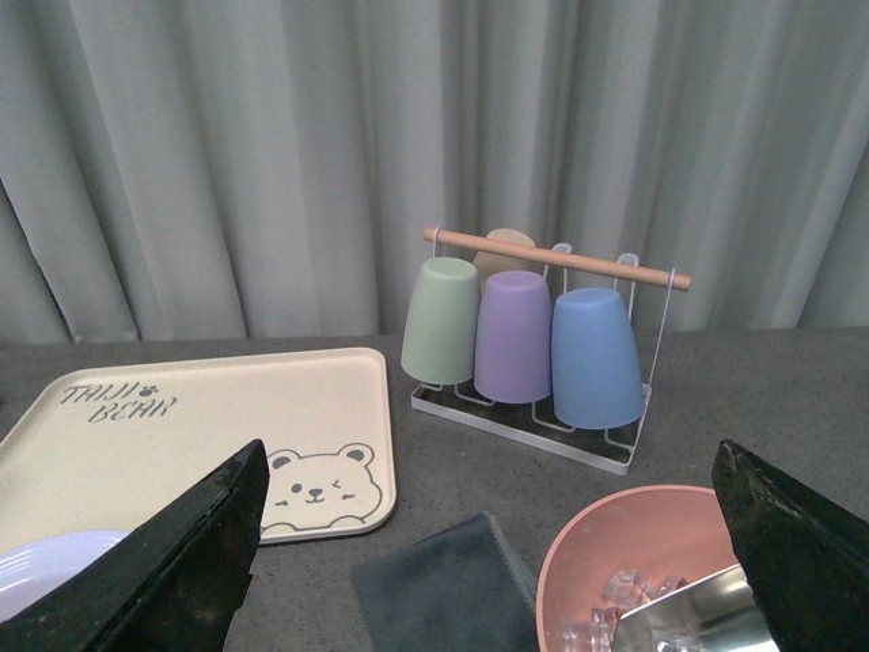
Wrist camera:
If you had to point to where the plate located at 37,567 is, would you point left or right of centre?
left
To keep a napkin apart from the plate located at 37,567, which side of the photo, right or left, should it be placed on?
right
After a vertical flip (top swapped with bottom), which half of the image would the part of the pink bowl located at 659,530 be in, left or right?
right
